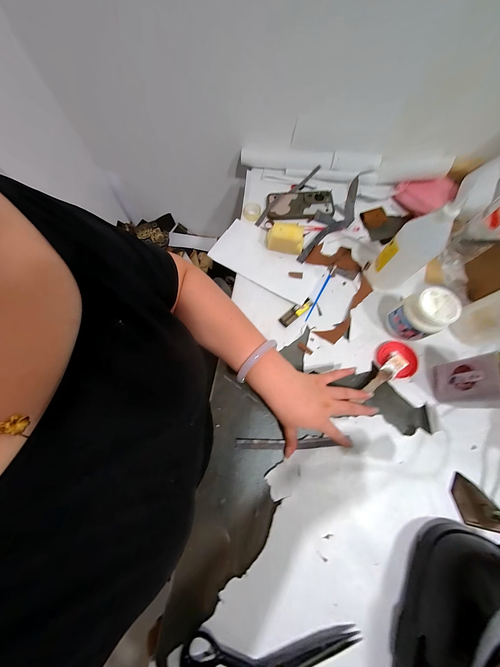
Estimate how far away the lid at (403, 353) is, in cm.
41.6
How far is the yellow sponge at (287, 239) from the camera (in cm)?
47.9
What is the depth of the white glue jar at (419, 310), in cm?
39.5
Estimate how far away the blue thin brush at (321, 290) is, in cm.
46.2
